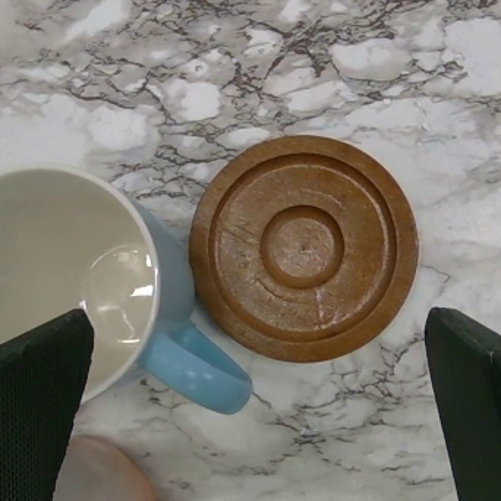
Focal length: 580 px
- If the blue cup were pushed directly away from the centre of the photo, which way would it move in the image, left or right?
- left
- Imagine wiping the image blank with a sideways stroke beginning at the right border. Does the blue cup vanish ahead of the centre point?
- no
